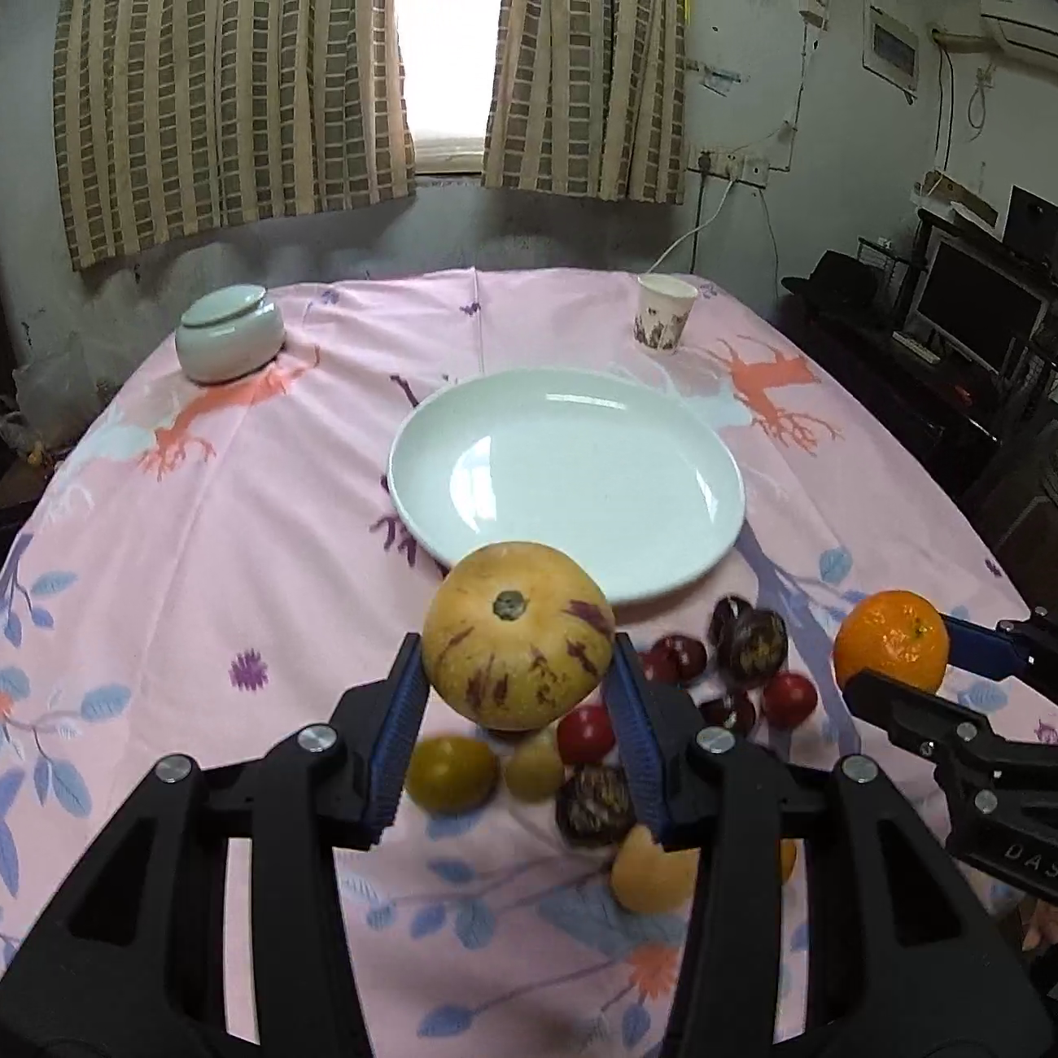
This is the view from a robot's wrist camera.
By the rule that equal-sized things look smaller with distance, which of two equal-sized objects at these positions would seem smallest, the paper cup or the small speckled tan fruit at [516, 622]?
[A] the paper cup
[B] the small speckled tan fruit
A
If something moved straight from the lens to each object at the same pace, which trip, to the paper cup or the small speckled tan fruit at [516, 622], would be quicker?
[A] the small speckled tan fruit
[B] the paper cup
A
Which of the small speckled tan fruit at [516, 622] or the paper cup survives longer if the picture is cropped downward from its top?
[A] the small speckled tan fruit
[B] the paper cup
A
